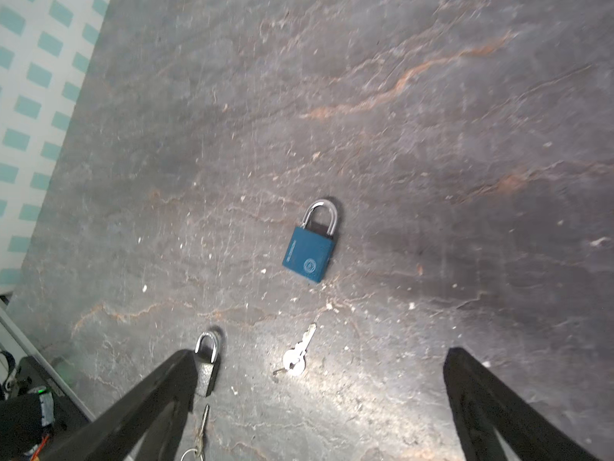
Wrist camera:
1. what depth is point column 142, row 420 at
Measure in mm. No need to be exact.
73 mm
2. what depth is point column 108, row 171 at
Measure in mm. No need to be exact.
403 mm
3. what depth is point column 501, row 219 at
Measure in mm. No need to be exact.
166 mm
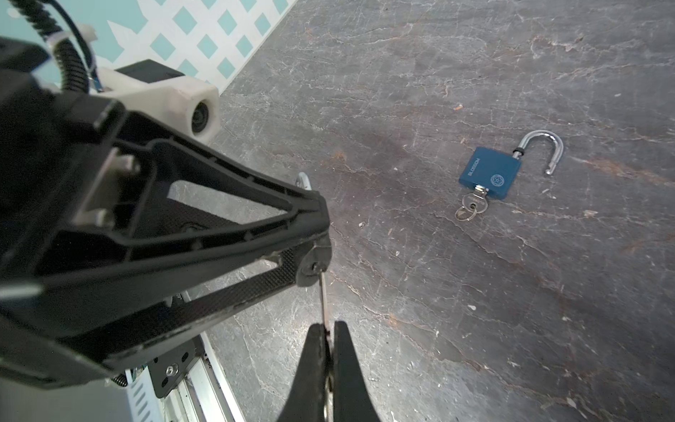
4. what depth is point column 321, row 336 at
Measure in mm. No need to be exact.
85 mm
5. what depth is point column 371, row 343 at
Measure in mm. No need to be exact.
221 mm
6. what depth is point column 552, row 284 at
Measure in mm. No need to be exact.
190 mm
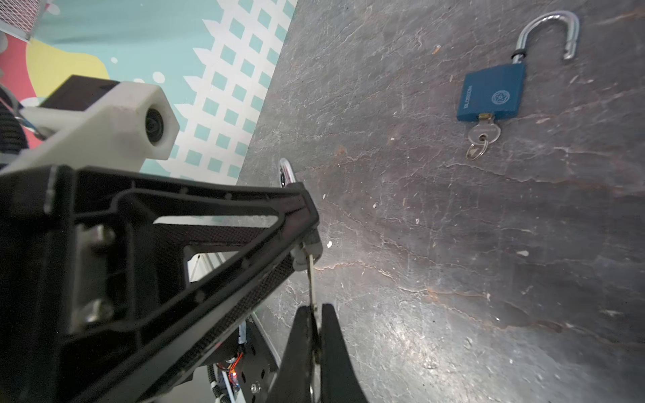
7. what depth is point column 546, row 127 at
Measure in mm. No need to be exact.
152 mm
8. what depth is point column 393, row 377 at
Measure in mm. No need to be exact.
185 mm
9. what depth is point column 118, row 381 at
Measure in mm. No need to be exact.
50 mm
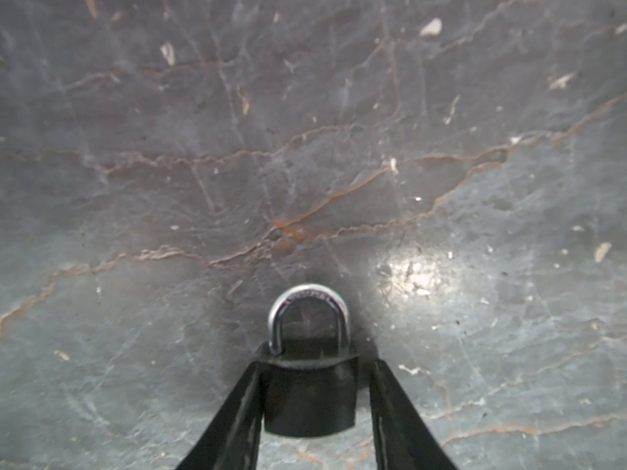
10. what depth is point column 348, row 30 at
Measure in mm. No need to be exact.
69 mm
11. what depth is point column 258, row 267 at
Measure in mm. No need to be exact.
87 mm
12. what depth is point column 612, row 147 at
Measure in mm. No need to be exact.
79 mm
